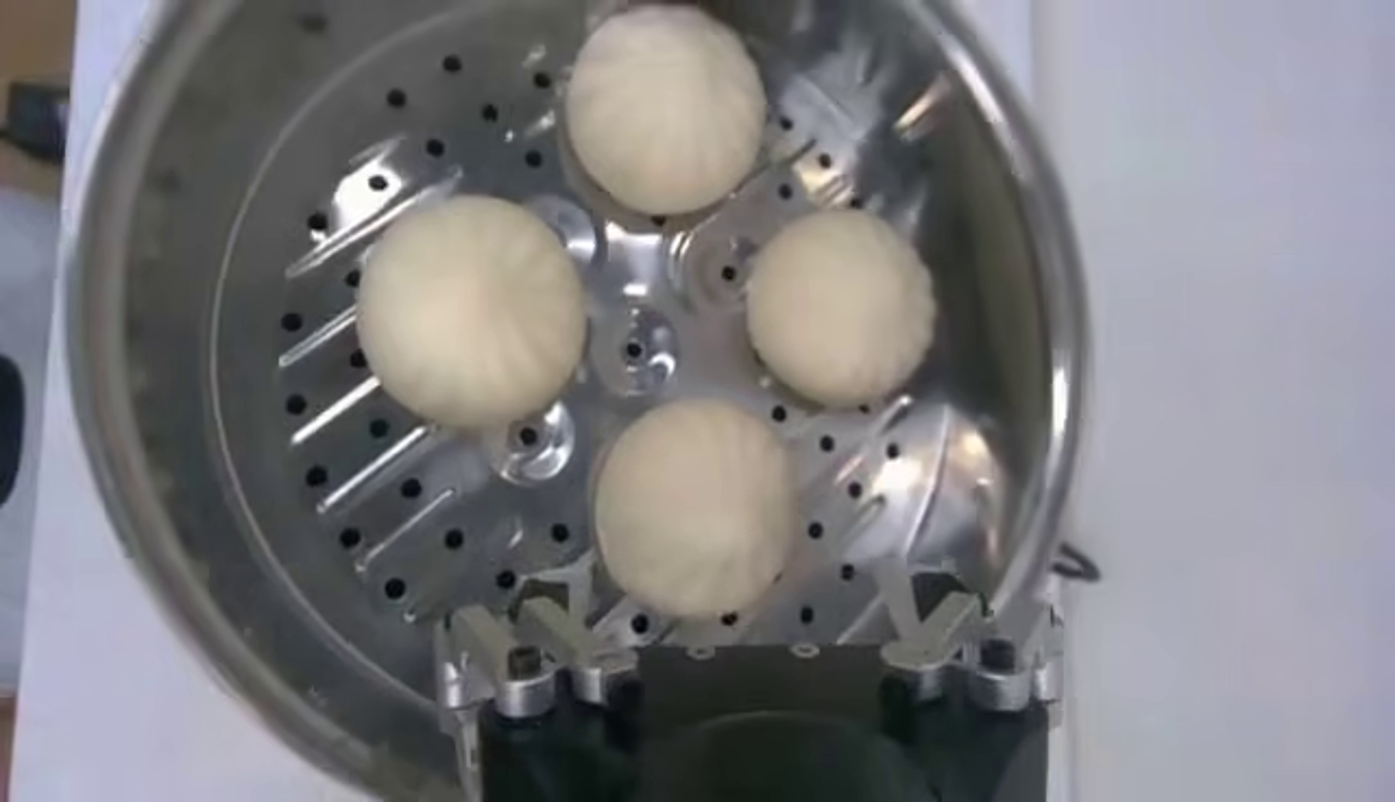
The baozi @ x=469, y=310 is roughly 7.1 centimeters across.
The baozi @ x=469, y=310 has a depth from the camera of 22.0 centimeters.
